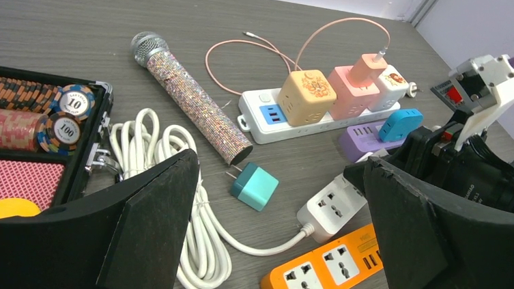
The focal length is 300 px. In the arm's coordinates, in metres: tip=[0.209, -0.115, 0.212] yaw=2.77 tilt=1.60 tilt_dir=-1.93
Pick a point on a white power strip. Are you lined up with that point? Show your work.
White power strip: pixel (262, 121)
Spot straight below the gripper: (215, 268)
Gap right in the image: about 0.031 m
Gap up in the image: about 0.189 m
Image right, in the arm's axes = (cos(yaw), sin(yaw)) = (cos(2.77), sin(2.77)) = (-0.932, 0.363)
Image up, in the arm's axes = (-sin(yaw), cos(yaw)) = (-0.363, -0.932)
Move = gap right * image right + gap up * image up = 0.031 * (-0.932, 0.363) + 0.189 * (-0.363, -0.932) = (-0.097, -0.165) m
Target = tip + move = (0.209, -0.115) + (-0.097, -0.165) = (0.112, -0.280) m
Length of the move = sqrt((-0.097)^2 + (-0.165)^2) = 0.191 m
Lined up (within 0.02 m)? 0.191 >= 0.02, so no
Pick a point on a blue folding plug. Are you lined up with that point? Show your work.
Blue folding plug: pixel (403, 121)
Spot straight below the gripper: (215, 268)
Gap right in the image: about 0.235 m
Gap up in the image: about 0.212 m
Image right, in the arm's axes = (cos(yaw), sin(yaw)) = (cos(2.77), sin(2.77)) = (-0.932, 0.363)
Image up, in the arm's axes = (-sin(yaw), cos(yaw)) = (-0.363, -0.932)
Move = gap right * image right + gap up * image up = 0.235 * (-0.932, 0.363) + 0.212 * (-0.363, -0.932) = (-0.296, -0.112) m
Target = tip + move = (0.209, -0.115) + (-0.296, -0.112) = (-0.087, -0.227) m
Length of the move = sqrt((-0.296)^2 + (-0.112)^2) = 0.316 m
Lined up (within 0.02 m)? 0.316 >= 0.02, so no
